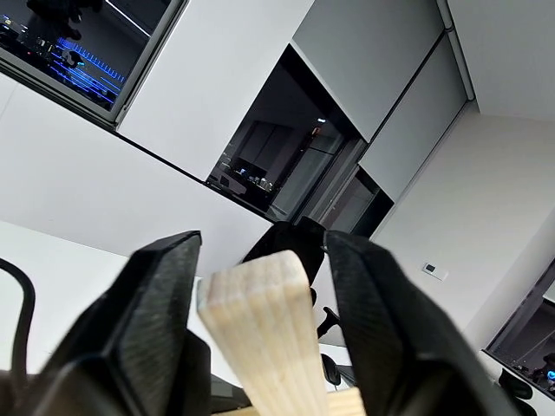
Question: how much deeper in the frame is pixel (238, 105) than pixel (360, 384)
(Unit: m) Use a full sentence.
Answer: The extra depth of pixel (238, 105) over pixel (360, 384) is 1.200 meters.

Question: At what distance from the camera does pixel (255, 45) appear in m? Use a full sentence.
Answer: From the lens, pixel (255, 45) is about 1.204 meters away.

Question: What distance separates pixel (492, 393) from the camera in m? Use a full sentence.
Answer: From where the picture was taken, pixel (492, 393) is about 0.043 meters away.

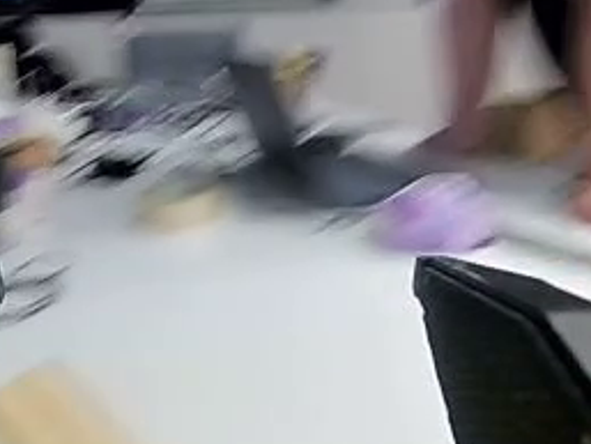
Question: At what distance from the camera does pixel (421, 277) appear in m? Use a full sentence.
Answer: From the lens, pixel (421, 277) is about 0.102 meters away.

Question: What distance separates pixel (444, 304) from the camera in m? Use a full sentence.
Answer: From where the picture was taken, pixel (444, 304) is about 0.094 meters away.

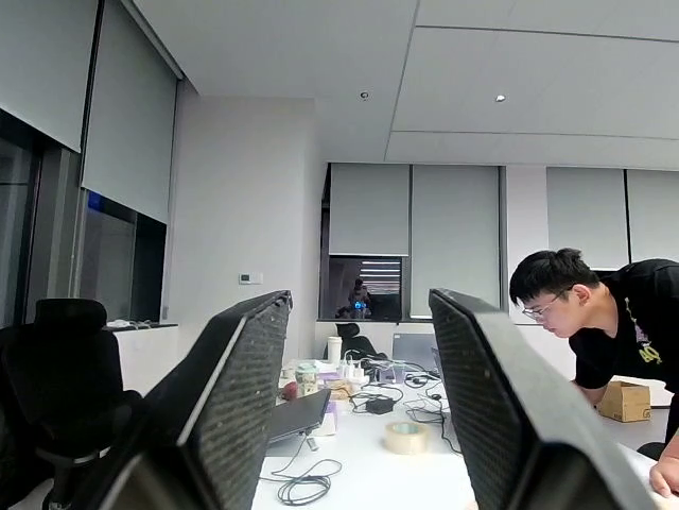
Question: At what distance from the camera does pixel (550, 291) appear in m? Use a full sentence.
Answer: From the lens, pixel (550, 291) is about 0.870 meters away.

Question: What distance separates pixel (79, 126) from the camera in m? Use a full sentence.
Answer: From where the picture was taken, pixel (79, 126) is about 1.567 meters away.

